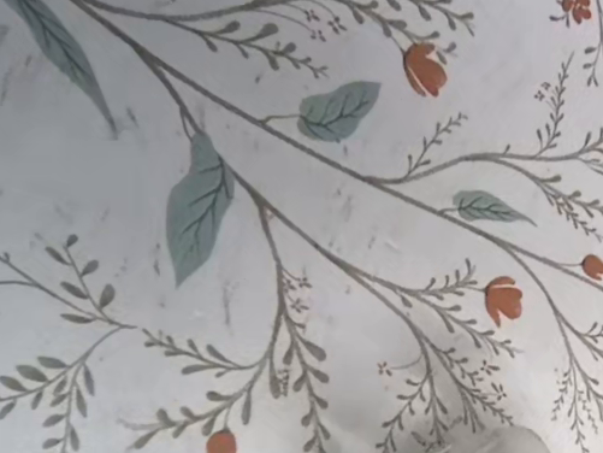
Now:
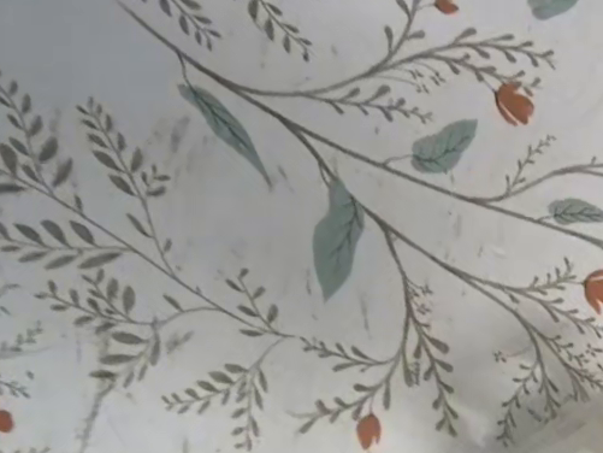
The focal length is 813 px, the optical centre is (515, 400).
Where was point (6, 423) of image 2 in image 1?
out of view
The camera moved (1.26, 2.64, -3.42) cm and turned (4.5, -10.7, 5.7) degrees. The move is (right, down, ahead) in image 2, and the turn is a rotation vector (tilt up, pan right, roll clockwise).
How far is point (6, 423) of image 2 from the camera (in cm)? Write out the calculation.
In image 1: out of view, so can't triangulate
Depth by eye ≈ 22.8 cm
